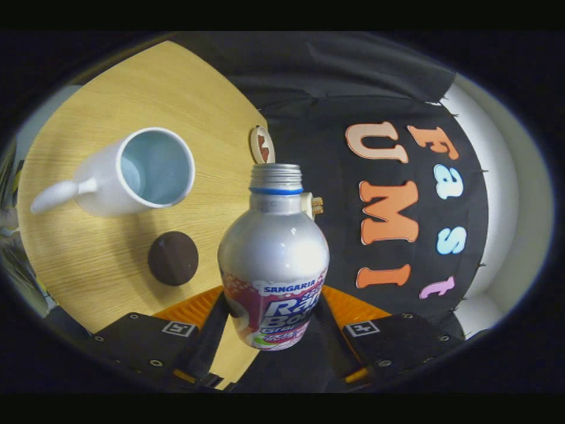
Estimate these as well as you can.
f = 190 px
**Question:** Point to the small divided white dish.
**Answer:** I don't see a small divided white dish.

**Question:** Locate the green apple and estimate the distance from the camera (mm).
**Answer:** There isn't a green apple in this view.

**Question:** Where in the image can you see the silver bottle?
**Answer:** x=273, y=248

